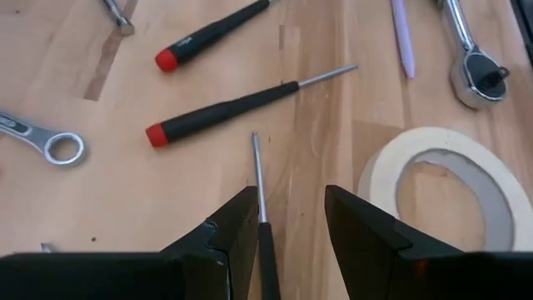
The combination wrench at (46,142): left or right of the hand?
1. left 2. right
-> 1
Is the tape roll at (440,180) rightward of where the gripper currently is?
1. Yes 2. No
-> 1
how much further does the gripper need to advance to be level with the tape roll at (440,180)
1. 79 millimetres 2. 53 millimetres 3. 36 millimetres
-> 1
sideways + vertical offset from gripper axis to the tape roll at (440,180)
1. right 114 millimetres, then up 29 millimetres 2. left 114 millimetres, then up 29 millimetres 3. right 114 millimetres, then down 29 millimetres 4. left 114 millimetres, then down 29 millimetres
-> 3
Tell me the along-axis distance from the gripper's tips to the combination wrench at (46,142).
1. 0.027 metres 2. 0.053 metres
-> 2
